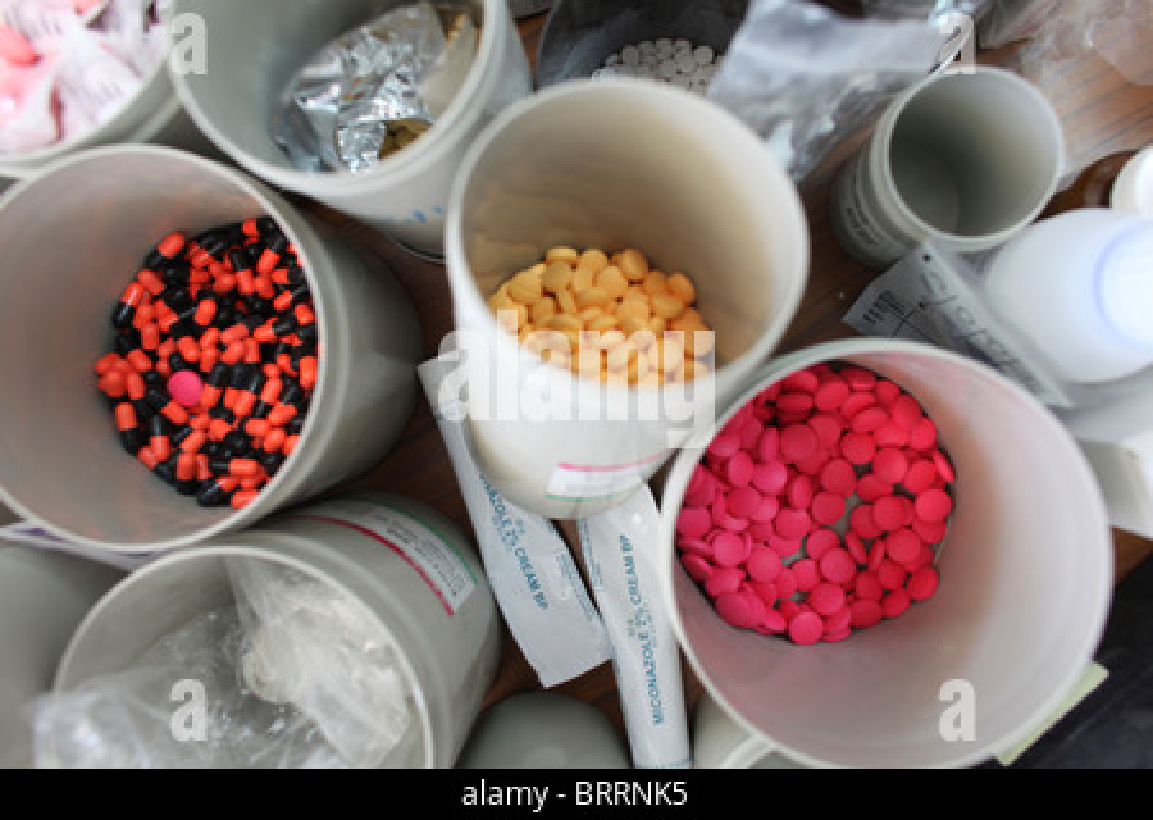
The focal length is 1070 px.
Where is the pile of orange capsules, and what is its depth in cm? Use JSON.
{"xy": [213, 360], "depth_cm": 35.4}
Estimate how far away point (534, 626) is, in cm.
37.6
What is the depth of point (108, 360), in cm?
35.4
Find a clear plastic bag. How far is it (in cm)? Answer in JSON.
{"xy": [244, 688], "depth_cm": 33.7}
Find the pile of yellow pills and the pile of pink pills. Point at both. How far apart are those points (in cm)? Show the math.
Pile of yellow pills: pixel (608, 316), depth ≈ 31.7 cm
Pile of pink pills: pixel (818, 508), depth ≈ 35.7 cm
Gap across the image ≈ 9.4 cm
Depth gap = 35.7 - 31.7 = 4.0 cm
Straight-line distance = sqrt(gap across the image^2 + depth gap^2) = sqrt(9.4^2 + 4.0^2) = 10.2 cm
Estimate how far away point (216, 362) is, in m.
0.354
